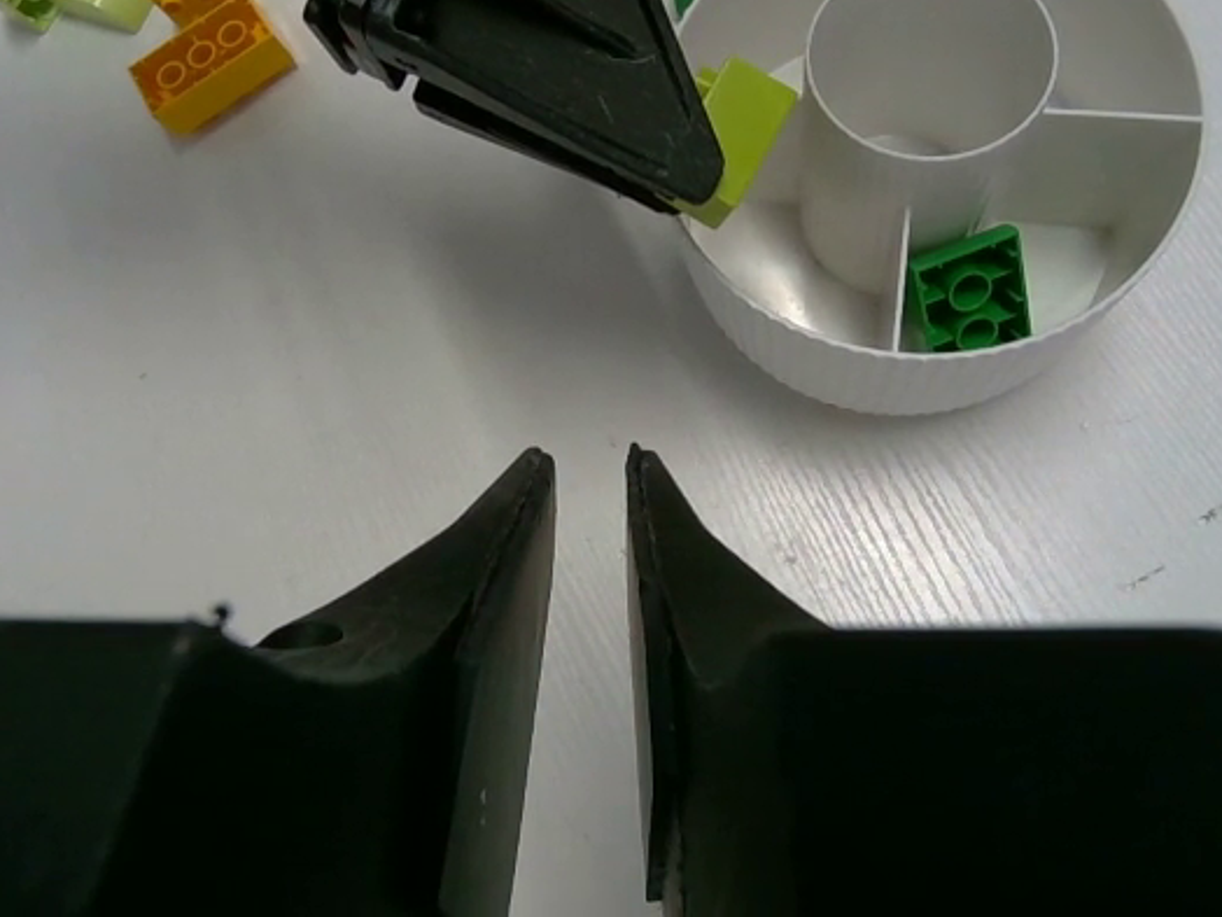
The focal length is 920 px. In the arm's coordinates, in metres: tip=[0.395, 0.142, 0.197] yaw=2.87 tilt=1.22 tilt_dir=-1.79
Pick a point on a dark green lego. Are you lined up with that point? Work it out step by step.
Dark green lego: at (966, 285)
Spot straight below the gripper: (686, 583)
Offset right in the picture ~ 0.090 m
Offset up in the picture ~ 0.080 m
Picture right, in the arm's axes = (cos(yaw), sin(yaw)) = (cos(2.87), sin(2.87)) = (-0.963, 0.268)
Picture up, in the arm's axes = (-sin(yaw), cos(yaw)) = (-0.268, -0.963)
Move = offset right * picture right + offset up * picture up = 0.090 * (-0.963, 0.268) + 0.080 * (-0.268, -0.963) = (-0.108, -0.053) m
Target = tip + move = (0.395, 0.142) + (-0.108, -0.053) = (0.287, 0.089) m
Length of the move = sqrt((-0.108)**2 + (-0.053)**2) = 0.120 m
Lined up (within 0.02 m)? 0.120 >= 0.02, so no
